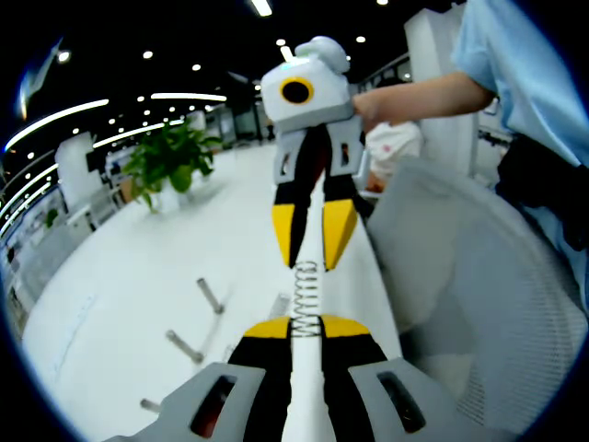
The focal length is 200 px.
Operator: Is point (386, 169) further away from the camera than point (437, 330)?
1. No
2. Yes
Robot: 2. Yes
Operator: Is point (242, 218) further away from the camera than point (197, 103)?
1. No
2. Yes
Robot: 1. No
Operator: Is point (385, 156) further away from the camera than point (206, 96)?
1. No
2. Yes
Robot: 1. No
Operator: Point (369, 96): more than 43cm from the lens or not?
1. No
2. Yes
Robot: 1. No
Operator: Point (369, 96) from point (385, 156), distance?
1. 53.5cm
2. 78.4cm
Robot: 2. 78.4cm
